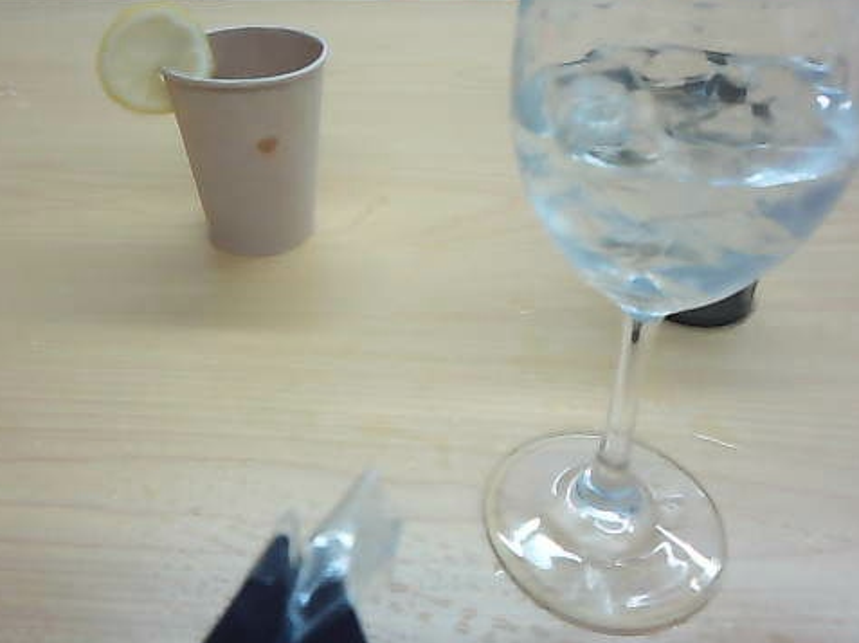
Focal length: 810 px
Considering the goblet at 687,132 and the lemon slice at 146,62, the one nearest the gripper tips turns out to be the goblet.
